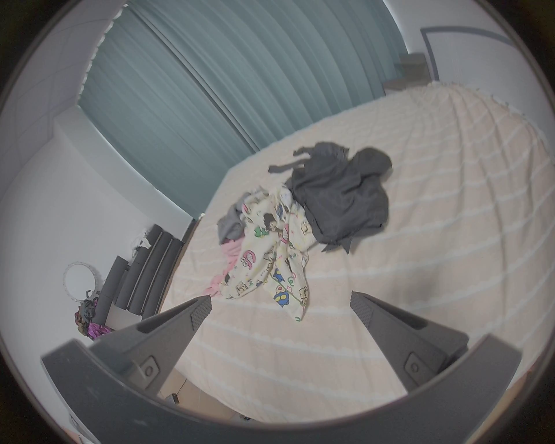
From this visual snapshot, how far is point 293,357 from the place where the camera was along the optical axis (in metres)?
0.229

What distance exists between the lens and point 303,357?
0.726 feet

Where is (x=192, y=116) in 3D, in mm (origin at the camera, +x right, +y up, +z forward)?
(-826, 1031, 1150)

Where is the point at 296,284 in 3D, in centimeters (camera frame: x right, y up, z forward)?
(4.3, -13.8, 31.5)

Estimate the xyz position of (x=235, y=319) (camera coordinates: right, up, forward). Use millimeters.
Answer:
(-113, -264, 354)

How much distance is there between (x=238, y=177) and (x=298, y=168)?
659 mm

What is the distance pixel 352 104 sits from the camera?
100.6 centimetres

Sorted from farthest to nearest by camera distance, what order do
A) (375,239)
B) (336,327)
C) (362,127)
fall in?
(362,127) → (375,239) → (336,327)

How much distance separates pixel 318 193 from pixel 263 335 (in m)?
0.356

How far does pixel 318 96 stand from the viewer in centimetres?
100.5

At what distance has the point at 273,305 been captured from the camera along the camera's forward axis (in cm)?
32.8

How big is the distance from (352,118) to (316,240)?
830 mm

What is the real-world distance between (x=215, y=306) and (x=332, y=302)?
0.360m

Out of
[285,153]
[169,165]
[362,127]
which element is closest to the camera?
[362,127]

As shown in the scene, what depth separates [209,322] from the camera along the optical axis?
0.390 m

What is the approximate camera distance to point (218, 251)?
1.973 ft

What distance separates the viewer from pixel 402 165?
1.150ft

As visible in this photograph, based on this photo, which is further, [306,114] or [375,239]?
[306,114]

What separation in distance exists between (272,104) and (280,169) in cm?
84.2

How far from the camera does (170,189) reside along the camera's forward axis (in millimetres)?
1856

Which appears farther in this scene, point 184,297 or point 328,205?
point 184,297

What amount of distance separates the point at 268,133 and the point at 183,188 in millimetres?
1396
